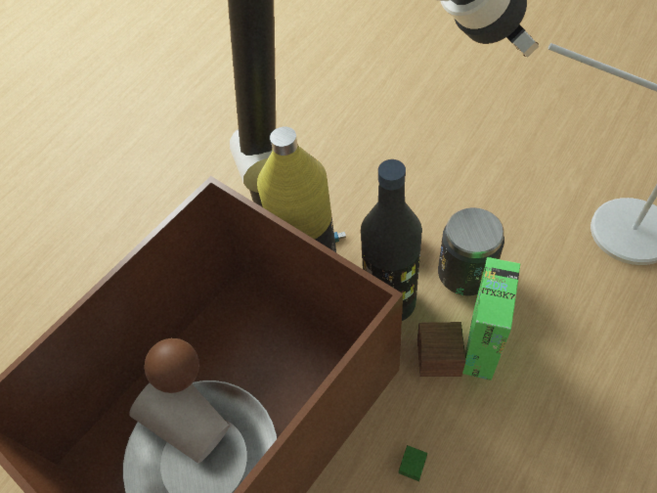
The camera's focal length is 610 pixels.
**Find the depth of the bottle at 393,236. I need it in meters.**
0.733

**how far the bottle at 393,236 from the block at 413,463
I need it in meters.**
0.288

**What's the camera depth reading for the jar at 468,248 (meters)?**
0.825

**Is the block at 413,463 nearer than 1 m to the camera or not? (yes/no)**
Yes.

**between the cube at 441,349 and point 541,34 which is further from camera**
point 541,34

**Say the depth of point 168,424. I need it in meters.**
0.756

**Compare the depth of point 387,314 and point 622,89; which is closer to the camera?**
point 387,314

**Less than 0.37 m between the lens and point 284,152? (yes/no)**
No.

